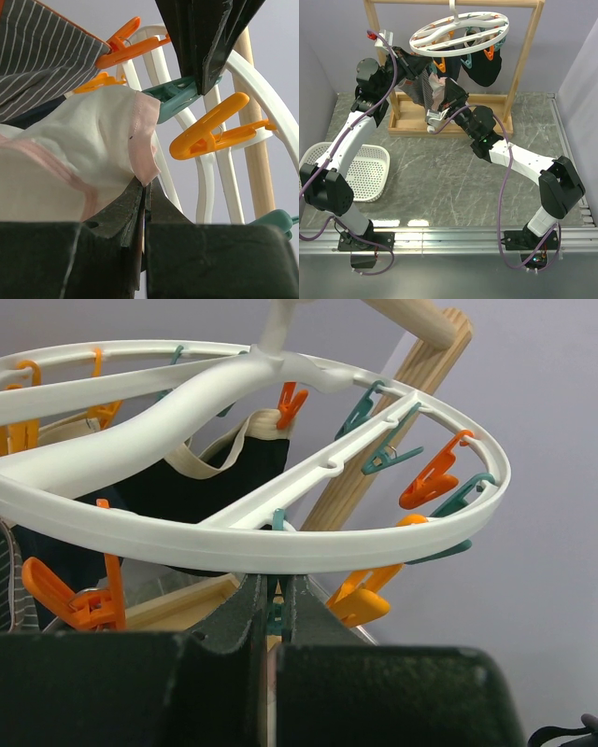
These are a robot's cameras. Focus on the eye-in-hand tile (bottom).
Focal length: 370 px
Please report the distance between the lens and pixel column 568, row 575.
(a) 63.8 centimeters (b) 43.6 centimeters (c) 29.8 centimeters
a

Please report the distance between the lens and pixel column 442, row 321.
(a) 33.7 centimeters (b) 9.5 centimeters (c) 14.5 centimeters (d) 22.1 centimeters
a

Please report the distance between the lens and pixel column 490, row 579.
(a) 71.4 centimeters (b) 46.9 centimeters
a

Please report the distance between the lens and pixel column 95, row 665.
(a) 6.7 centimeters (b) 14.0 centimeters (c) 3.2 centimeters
c

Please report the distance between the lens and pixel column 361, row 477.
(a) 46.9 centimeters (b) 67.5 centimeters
a

